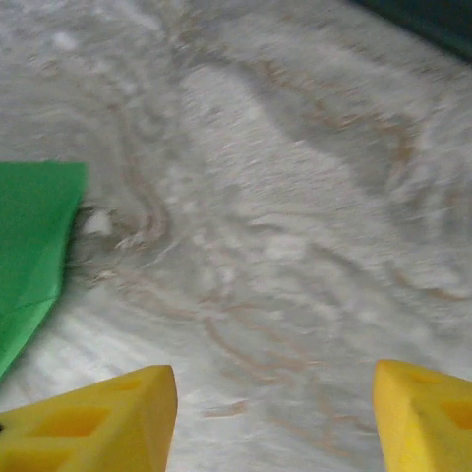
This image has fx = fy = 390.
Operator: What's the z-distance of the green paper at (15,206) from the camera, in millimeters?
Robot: 238
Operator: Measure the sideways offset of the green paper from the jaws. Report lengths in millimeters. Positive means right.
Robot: -160
